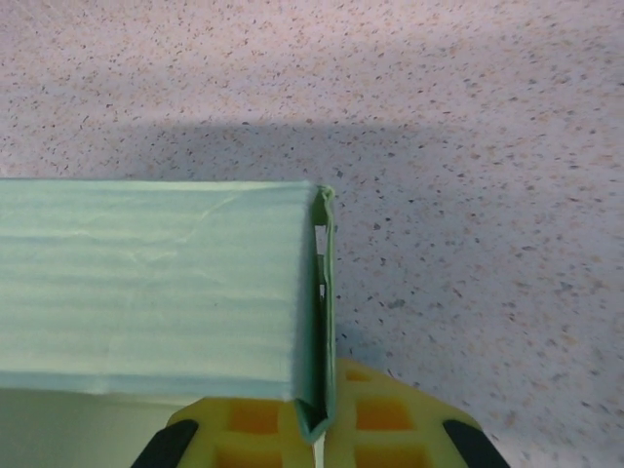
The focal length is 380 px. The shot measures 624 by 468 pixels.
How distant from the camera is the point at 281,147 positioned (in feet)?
0.707

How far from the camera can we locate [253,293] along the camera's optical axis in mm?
67

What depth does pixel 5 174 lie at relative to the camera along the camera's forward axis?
0.851 feet

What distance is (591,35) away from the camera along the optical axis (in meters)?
0.201

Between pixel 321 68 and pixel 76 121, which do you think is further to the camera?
pixel 76 121

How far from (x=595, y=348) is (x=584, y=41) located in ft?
0.529

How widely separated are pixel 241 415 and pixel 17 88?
351mm

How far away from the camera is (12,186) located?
0.273 ft

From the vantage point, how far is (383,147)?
0.658ft

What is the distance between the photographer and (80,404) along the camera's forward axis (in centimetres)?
16.5

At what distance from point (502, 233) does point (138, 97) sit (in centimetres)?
24.4

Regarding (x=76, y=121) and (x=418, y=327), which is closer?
(x=418, y=327)

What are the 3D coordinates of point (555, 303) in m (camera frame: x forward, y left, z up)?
(0.152, -0.097, -0.026)

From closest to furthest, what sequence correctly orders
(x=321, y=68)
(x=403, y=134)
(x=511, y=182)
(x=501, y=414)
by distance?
1. (x=501, y=414)
2. (x=511, y=182)
3. (x=403, y=134)
4. (x=321, y=68)

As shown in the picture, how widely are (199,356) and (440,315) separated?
4.82 inches

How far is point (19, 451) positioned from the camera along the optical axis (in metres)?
0.161

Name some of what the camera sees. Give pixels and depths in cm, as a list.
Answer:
- box (157, 292): 6.9 cm

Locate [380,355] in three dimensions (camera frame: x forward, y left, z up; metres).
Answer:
(0.159, -0.028, -0.049)
